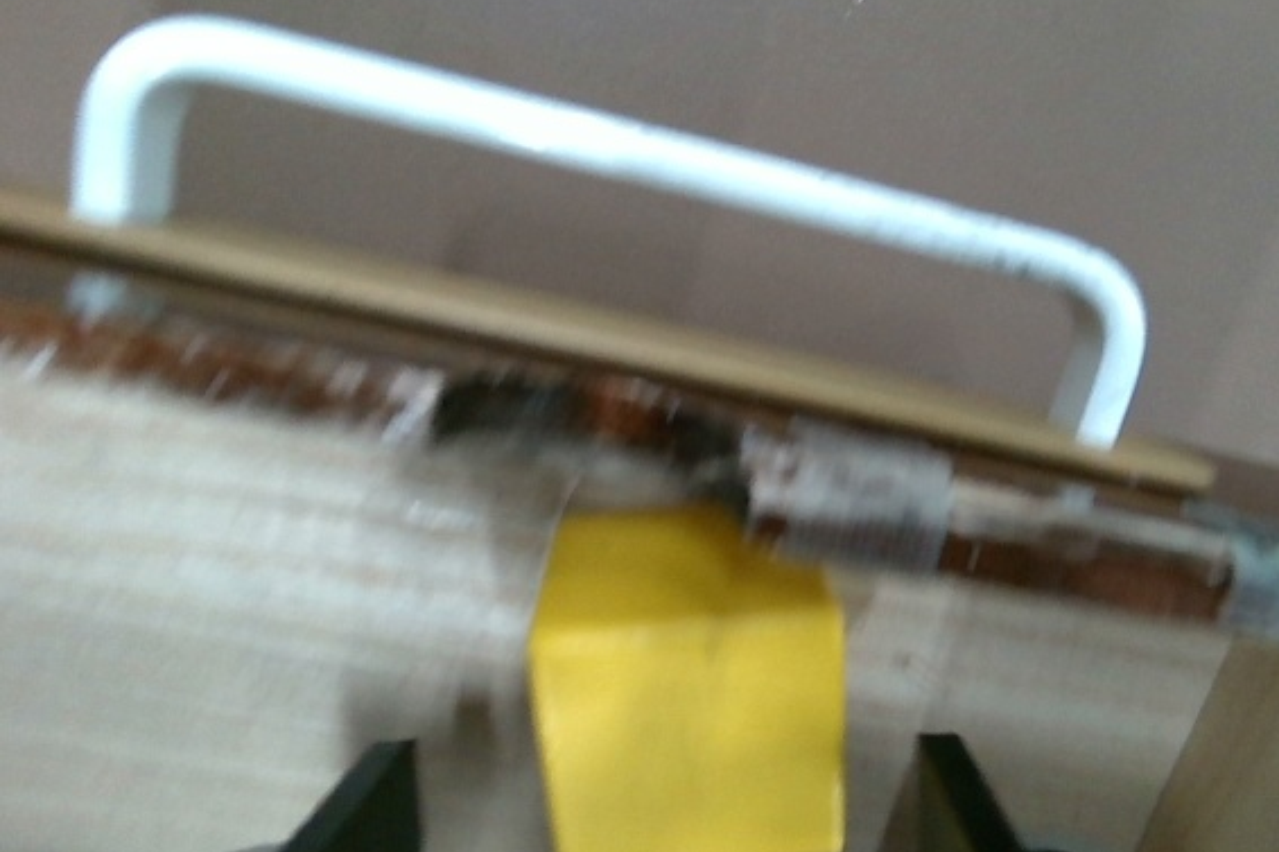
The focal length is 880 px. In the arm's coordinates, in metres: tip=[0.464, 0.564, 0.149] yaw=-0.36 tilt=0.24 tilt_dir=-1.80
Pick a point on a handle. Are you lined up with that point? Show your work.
Handle: at (143, 82)
Going straight down, the gripper lands at: (670, 755)
Error right in the image ≈ -0.069 m
Error up in the image ≈ 0.118 m
Image right, in the arm's axes = (cos(yaw), sin(yaw)) = (cos(-0.36), sin(-0.36)) = (0.936, -0.352)
Image up, in the arm's axes = (-sin(yaw), cos(yaw)) = (0.352, 0.936)
Move = error right × image right + error up × image up = -0.069 × (0.936, -0.352) + 0.118 × (0.352, 0.936) = (-0.023, 0.135) m
New position = tip + move = (0.464, 0.564) + (-0.023, 0.135) = (0.441, 0.699) m
Distance to move = √((-0.023)² + 0.135²) = 0.137 m
Lined up (within 0.02 m)? 0.137 ≥ 0.02, so no
